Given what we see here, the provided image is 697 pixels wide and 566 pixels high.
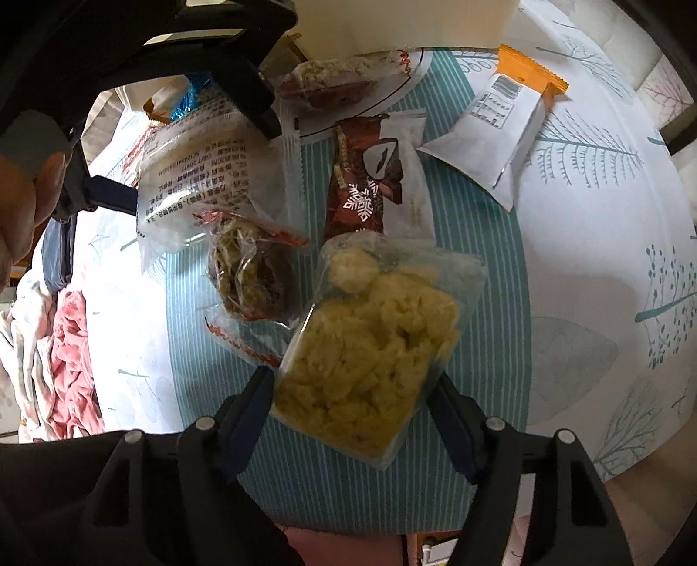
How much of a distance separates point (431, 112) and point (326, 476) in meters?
0.225

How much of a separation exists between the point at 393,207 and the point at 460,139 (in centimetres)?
5.0

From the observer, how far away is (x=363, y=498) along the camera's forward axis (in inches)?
5.02

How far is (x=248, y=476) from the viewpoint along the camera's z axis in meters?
0.146

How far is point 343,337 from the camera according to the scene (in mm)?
96

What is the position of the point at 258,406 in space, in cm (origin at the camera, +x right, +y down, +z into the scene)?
(-3.4, 4.0, 9.0)

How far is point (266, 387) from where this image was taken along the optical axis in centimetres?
9.9

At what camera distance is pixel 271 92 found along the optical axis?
85 millimetres

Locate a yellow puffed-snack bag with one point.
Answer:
(370, 348)

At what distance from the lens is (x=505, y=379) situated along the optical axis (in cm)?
11.3

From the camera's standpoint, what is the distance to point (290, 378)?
102mm

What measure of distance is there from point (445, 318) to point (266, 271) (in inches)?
2.91

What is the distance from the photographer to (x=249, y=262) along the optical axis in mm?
105

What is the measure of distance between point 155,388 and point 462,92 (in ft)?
1.025

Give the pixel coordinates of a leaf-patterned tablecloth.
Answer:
[588, 269]

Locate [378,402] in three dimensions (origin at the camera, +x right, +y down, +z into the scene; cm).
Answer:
(1.1, 3.9, 9.5)

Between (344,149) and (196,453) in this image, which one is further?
(344,149)

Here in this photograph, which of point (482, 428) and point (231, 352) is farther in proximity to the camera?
point (231, 352)

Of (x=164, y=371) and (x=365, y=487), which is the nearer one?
(x=365, y=487)
